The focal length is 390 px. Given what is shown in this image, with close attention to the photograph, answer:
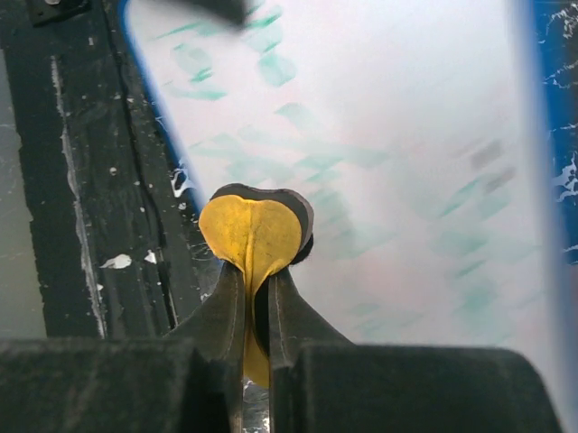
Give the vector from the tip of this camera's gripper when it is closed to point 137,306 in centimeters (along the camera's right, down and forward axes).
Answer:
(-12.1, 6.3, 19.9)

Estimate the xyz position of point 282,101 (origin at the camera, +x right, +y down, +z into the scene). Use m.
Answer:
(-0.004, -0.056, 0.192)

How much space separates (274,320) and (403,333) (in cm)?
25.4

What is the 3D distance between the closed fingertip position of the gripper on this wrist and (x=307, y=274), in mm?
187

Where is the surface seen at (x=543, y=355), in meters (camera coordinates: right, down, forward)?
(0.186, 0.103, 0.296)

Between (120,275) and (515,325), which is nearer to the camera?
(515,325)

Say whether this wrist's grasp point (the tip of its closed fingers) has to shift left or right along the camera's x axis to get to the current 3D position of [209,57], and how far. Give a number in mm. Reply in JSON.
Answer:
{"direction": "left", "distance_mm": 25}

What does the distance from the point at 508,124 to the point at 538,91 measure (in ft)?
0.14

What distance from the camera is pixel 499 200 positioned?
329mm

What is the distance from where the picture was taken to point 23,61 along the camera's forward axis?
0.41 m

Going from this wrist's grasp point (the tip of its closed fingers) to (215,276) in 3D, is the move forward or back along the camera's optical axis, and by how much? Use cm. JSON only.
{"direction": "forward", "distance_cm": 19.5}

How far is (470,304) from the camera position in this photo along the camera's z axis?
0.31m

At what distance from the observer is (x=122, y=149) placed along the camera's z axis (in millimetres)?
378

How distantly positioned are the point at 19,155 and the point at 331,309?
1.142 feet

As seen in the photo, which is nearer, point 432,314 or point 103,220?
point 432,314

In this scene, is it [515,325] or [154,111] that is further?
[154,111]

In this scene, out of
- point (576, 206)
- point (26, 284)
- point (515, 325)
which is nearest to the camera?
point (515, 325)

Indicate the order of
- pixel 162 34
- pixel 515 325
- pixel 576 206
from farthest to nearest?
pixel 576 206
pixel 515 325
pixel 162 34

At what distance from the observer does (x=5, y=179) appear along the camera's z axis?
38.1 centimetres

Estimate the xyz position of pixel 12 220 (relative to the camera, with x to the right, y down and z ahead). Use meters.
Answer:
(-0.277, 0.004, 0.371)

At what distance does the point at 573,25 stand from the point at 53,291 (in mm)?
524

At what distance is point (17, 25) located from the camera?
1.362 ft

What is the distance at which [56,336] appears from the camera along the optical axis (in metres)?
0.34

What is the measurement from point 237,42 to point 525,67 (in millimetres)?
280

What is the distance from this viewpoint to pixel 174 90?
0.754 feet

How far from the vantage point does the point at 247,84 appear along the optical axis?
0.20m

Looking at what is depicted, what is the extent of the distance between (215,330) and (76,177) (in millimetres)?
357
